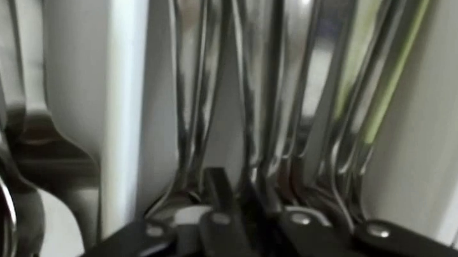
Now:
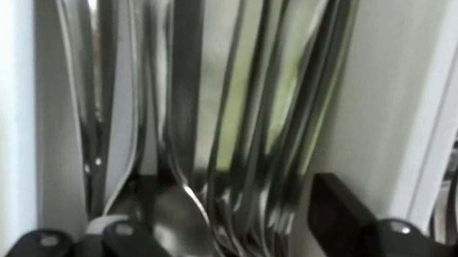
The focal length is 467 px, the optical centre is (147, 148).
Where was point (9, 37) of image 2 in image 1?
out of view
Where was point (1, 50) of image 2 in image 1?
out of view
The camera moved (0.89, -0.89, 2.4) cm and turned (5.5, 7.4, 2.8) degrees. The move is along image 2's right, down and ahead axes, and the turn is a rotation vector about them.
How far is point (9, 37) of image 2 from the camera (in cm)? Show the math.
Match in image 1: out of view, so can't triangulate
Depth by eye ≈ 11.6 cm
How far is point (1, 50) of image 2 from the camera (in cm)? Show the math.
Match in image 1: out of view, so can't triangulate
Depth by eye ≈ 11.6 cm
